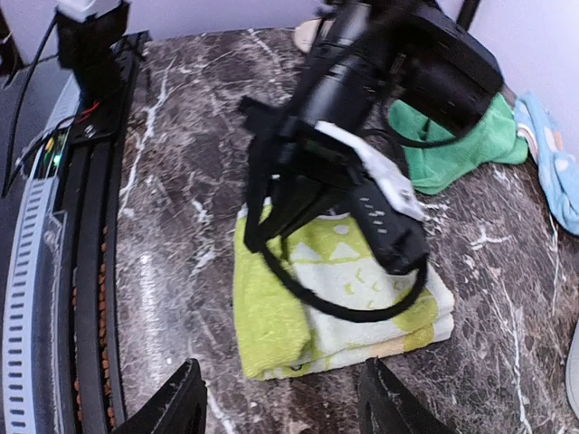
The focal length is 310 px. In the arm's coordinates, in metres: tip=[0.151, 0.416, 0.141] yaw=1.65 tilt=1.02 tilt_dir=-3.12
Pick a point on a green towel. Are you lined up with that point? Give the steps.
Green towel: at (493, 140)
Spot straight below the gripper: (266, 386)
Offset right in the picture ≈ 0.278 m
Offset up in the picture ≈ 0.248 m
Picture right, in the arm's axes = (cos(yaw), sin(yaw)) = (cos(1.65), sin(1.65)) = (-0.079, 0.997)
Picture up, in the arm's axes = (-sin(yaw), cos(yaw)) = (-0.997, -0.079)
Move = offset right × picture right + offset up × picture up = 0.278 × (-0.079, 0.997) + 0.248 × (-0.997, -0.079) = (-0.269, 0.258) m
Target = tip + move = (0.151, 0.416) + (-0.269, 0.258) = (-0.118, 0.674) m
Distance to move = √((-0.269)² + 0.258²) = 0.373 m
Lined up (within 0.02 m)? 0.373 ≥ 0.02, so no
